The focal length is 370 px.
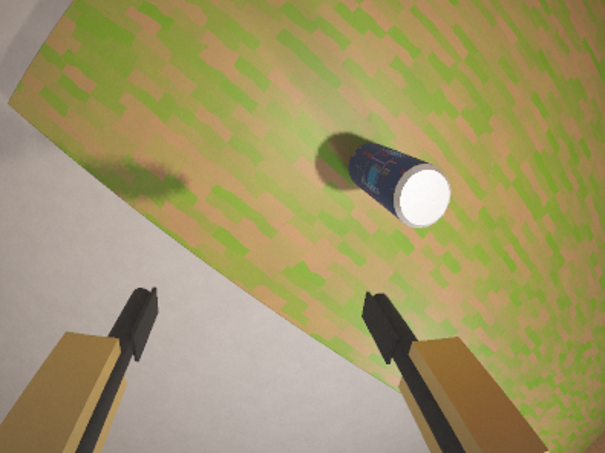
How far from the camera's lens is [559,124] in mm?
435

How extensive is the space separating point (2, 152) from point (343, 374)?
1554mm

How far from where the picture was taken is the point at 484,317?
0.522 m

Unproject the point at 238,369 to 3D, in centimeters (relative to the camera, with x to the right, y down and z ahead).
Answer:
(-23.9, 56.5, 135.9)

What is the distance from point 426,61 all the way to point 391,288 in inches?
11.05

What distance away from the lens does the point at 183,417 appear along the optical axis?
1419mm

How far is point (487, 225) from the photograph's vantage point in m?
0.464

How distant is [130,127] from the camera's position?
347 millimetres

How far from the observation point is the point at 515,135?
427 millimetres

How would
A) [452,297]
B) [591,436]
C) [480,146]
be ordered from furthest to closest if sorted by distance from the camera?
[591,436], [452,297], [480,146]

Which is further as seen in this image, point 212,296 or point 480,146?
point 212,296

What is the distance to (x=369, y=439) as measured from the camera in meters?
1.663

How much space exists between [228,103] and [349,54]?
13.9 centimetres

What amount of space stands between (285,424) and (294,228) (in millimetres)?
1424

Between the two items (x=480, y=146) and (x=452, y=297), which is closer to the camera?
(x=480, y=146)

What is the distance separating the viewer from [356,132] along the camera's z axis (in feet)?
1.282

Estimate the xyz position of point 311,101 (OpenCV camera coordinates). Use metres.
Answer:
(0.012, -0.130, 0.372)

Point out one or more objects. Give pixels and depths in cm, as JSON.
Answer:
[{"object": "can", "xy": [402, 184], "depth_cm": 27.7}]
